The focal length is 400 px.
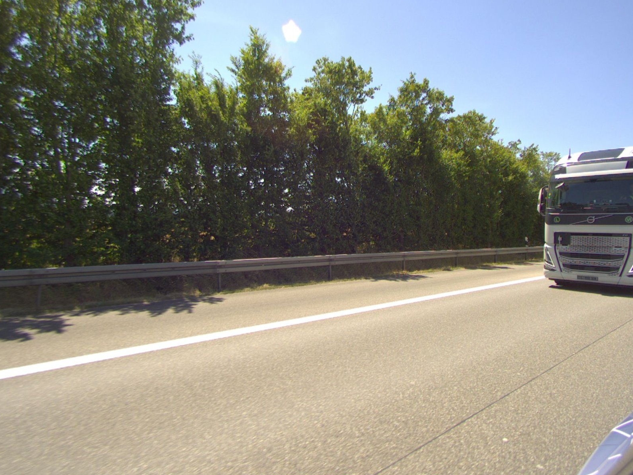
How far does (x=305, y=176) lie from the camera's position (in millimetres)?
18091

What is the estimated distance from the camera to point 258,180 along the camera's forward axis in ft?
52.5

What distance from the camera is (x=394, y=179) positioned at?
19827 mm

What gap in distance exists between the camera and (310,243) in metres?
16.0

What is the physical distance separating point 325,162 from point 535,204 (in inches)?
809

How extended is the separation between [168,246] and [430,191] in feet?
49.9

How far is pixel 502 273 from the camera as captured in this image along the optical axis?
14.6m

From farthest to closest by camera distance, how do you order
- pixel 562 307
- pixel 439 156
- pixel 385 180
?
pixel 439 156, pixel 385 180, pixel 562 307

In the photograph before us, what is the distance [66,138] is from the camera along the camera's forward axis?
10355 millimetres

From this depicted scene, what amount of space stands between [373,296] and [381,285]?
1838 millimetres

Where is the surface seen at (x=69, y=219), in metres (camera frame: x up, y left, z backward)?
(0.46, 6.60, -10.44)

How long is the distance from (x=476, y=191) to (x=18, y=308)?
947 inches

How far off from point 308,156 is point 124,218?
6931mm

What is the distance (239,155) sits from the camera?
44.5 ft

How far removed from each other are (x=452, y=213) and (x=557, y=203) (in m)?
11.3

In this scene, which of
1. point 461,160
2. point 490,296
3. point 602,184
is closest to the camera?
point 490,296

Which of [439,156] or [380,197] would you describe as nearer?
[380,197]

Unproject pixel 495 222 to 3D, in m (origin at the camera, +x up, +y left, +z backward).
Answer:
(0.95, -11.66, -26.19)

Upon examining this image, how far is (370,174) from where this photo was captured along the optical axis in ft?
59.3

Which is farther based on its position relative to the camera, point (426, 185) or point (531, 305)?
point (426, 185)

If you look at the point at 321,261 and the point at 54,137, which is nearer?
the point at 54,137

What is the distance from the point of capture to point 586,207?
35.9 feet

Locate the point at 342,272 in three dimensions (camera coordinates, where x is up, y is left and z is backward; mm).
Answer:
(-1330, -1033, -15826)
